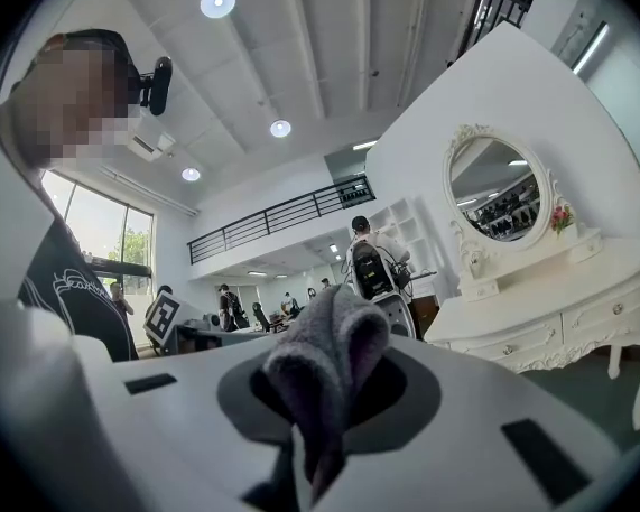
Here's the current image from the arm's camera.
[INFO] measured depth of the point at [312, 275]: 607 cm
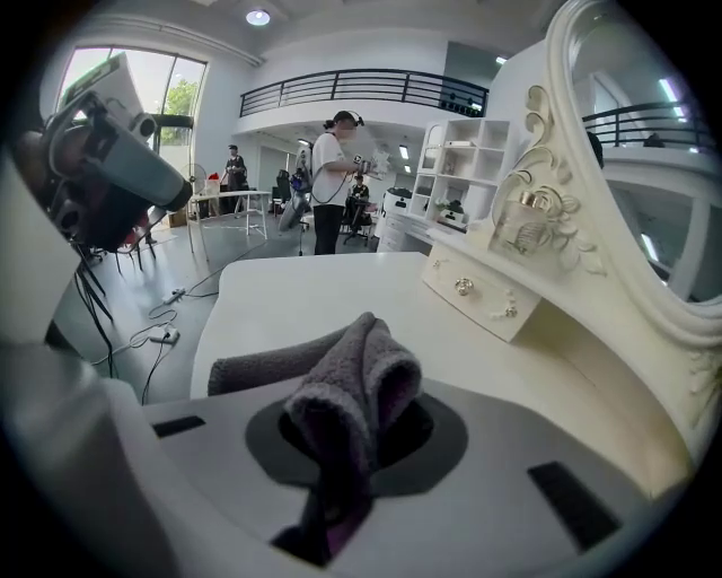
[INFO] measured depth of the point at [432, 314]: 21 cm
